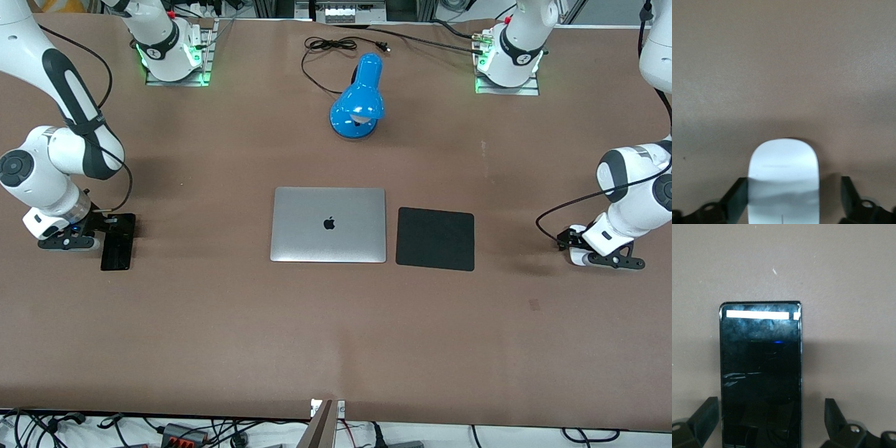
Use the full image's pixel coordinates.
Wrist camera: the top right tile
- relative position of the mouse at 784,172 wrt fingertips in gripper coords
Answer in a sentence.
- Travel 0.6 centimetres to the left, 2.0 centimetres up and 2.6 centimetres back.
